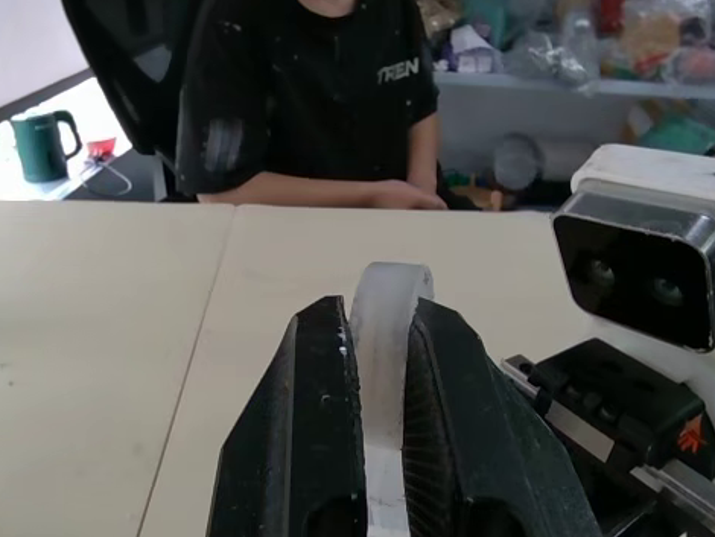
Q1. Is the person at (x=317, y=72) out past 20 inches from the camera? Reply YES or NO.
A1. YES

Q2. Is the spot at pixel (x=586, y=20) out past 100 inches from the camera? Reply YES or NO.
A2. NO

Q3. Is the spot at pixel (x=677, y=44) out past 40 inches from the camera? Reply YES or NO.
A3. YES

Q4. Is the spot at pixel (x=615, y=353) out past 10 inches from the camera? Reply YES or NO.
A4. NO

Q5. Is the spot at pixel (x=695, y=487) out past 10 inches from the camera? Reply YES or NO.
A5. NO

